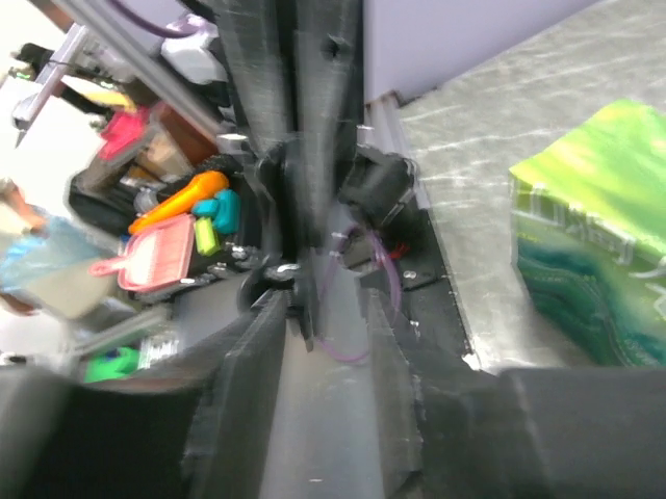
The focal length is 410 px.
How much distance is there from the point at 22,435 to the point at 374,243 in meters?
0.57

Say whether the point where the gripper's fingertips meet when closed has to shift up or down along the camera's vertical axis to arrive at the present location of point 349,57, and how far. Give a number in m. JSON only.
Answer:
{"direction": "up", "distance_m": 0.101}

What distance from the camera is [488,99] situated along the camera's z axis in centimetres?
63.1

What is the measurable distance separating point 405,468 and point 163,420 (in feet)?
0.13

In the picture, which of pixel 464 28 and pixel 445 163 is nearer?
pixel 445 163

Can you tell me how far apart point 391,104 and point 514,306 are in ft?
1.45

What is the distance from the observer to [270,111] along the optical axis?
161 mm

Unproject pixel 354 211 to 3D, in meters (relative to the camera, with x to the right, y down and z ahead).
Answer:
(0.016, -0.043, 0.498)

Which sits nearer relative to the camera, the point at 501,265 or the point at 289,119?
the point at 289,119

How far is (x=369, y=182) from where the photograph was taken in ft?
1.56

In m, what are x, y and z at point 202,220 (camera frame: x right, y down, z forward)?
(-0.246, -0.047, 0.726)

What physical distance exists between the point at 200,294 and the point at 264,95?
654 mm

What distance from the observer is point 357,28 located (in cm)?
18.2

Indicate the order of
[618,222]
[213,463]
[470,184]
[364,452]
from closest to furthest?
[213,463], [618,222], [364,452], [470,184]

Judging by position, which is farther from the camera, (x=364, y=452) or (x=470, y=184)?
(x=470, y=184)

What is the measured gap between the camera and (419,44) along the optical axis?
67.4 centimetres

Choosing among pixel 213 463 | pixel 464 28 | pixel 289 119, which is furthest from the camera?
pixel 464 28

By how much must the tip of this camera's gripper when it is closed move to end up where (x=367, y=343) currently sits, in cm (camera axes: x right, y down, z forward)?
(4.0, 10.7, 38.4)

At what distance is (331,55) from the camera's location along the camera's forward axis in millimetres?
163

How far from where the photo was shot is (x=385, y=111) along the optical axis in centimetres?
74.0

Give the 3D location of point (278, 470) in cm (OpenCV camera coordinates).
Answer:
(-7.9, 28.3, 51.5)

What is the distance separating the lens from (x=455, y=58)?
0.70 meters

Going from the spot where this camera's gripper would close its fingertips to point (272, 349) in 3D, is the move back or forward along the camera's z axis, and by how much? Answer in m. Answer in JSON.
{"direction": "back", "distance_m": 0.032}

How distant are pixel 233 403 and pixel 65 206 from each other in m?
2.87

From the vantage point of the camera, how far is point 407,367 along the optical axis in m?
0.08

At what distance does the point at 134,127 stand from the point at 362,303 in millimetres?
1055

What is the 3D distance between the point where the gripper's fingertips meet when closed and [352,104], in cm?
10.0
